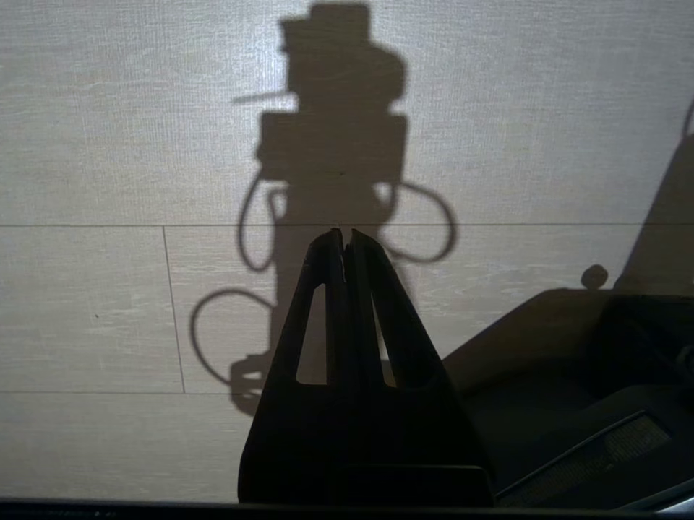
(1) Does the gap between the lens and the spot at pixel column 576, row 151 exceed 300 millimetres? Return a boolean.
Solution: true
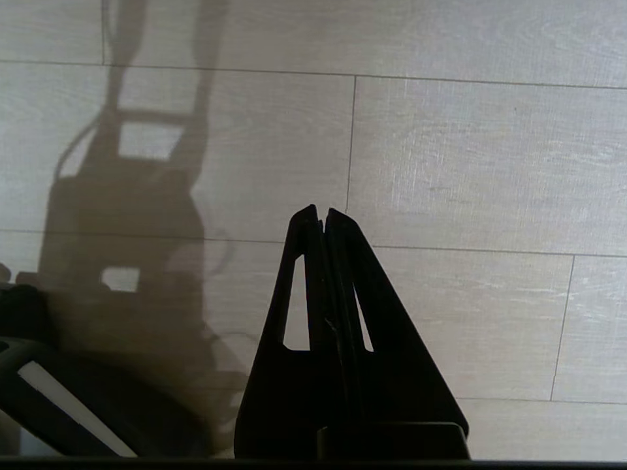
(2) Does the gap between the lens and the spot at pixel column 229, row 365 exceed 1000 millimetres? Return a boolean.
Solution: false
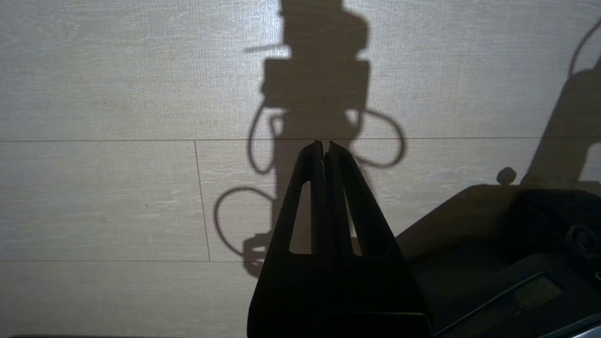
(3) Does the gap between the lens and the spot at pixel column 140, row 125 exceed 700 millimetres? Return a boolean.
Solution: false
